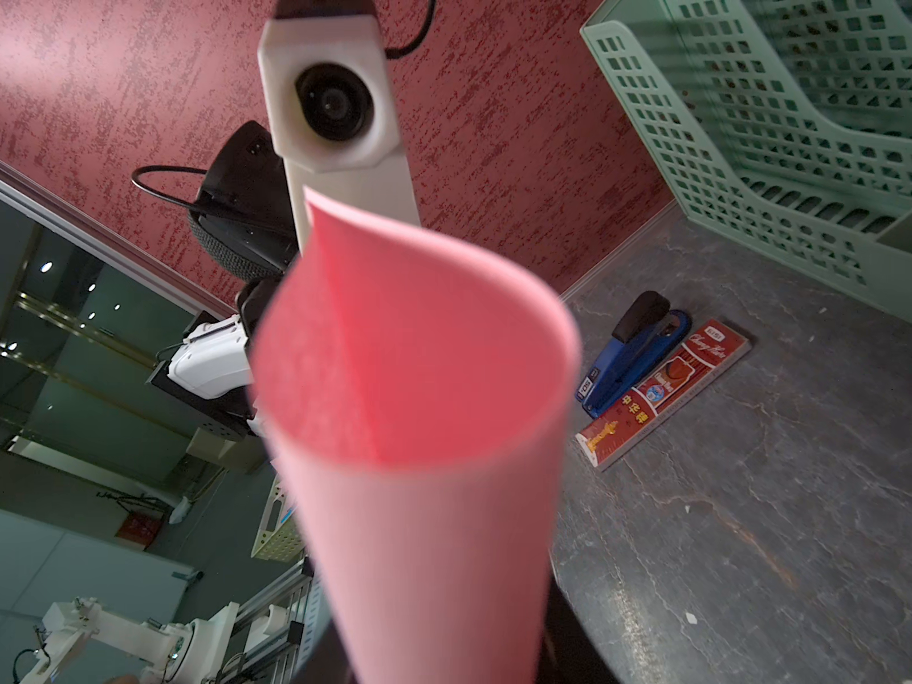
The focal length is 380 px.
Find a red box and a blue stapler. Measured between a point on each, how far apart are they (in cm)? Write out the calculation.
Red box: at (713, 347), depth ≈ 39.6 cm
Blue stapler: at (652, 329), depth ≈ 43.7 cm
Difference across the image ≈ 4.5 cm
Depth difference = 43.7 − 39.6 = 4.1 cm
Total distance = √(difference across the image² + depth difference²) = √(4.5² + 4.1²) = 6.1 cm
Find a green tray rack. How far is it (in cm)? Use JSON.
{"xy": [861, 207], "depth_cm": 37.3}
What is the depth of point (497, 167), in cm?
59.8
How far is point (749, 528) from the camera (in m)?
0.313
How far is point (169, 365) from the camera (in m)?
0.377
